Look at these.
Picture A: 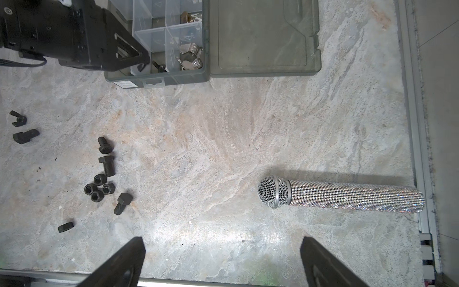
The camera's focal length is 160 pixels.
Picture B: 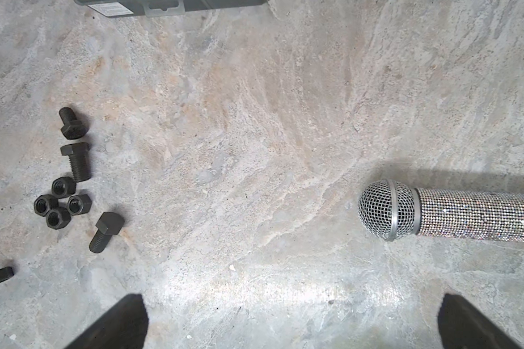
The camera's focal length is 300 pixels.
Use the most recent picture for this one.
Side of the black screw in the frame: left.
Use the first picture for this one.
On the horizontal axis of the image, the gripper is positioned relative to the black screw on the right.
